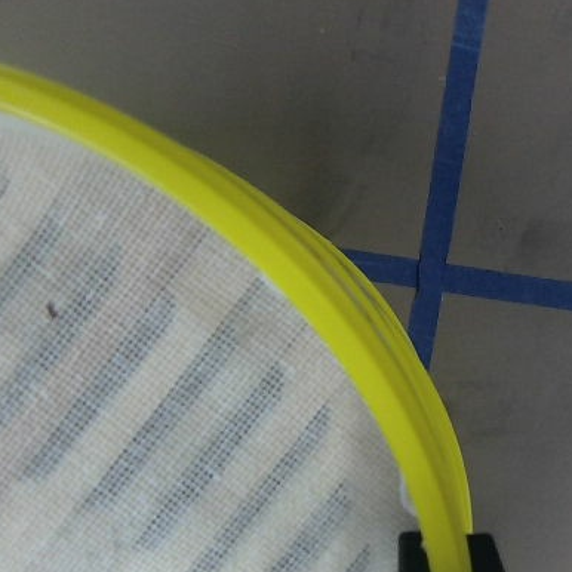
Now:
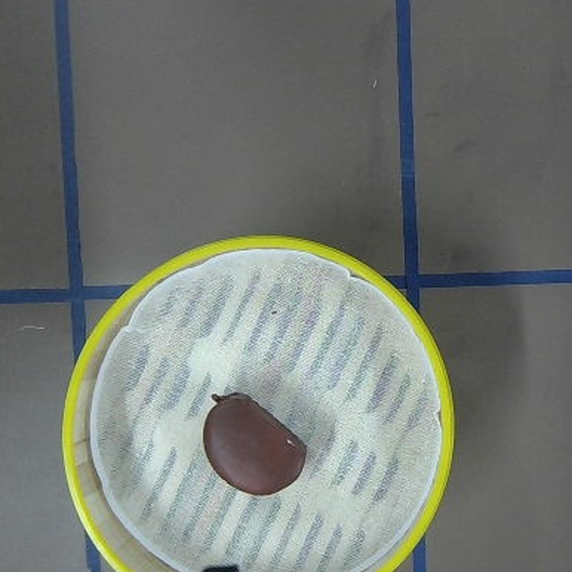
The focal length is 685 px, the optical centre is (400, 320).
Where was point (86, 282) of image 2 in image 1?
out of view
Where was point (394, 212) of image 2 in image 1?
[422, 121]
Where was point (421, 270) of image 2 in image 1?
[453, 255]
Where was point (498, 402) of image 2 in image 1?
[548, 537]
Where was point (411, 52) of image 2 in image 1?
out of view
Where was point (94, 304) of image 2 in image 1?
out of view
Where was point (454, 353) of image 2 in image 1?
[484, 431]
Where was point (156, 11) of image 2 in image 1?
out of view
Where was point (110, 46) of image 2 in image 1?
out of view
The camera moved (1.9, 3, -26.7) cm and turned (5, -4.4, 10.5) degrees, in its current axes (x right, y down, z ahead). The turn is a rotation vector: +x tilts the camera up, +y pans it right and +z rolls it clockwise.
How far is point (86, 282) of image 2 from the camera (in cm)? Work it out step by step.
In image 1: out of view, so can't triangulate
Depth ≈ 50.2 cm
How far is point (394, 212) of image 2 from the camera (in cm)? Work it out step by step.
In image 1: (422, 121)
Lens distortion: small
Corrected for the turn = (422, 121) rotated by (-5, 4.4, -10.5) degrees = (443, 178)
Disparity in x = 443 - 394 = 49 px
Pixels from centre = 443 - 400 = 43 px
Depth = (focal length * move right - pixels from centre * move ahead) / disparity = (685 * 1.9 - 43 * (-26.7)) / 49 = (1301.5 - (-1148.1)) / 49 = 2449.6 / 49 = 50.0 cm
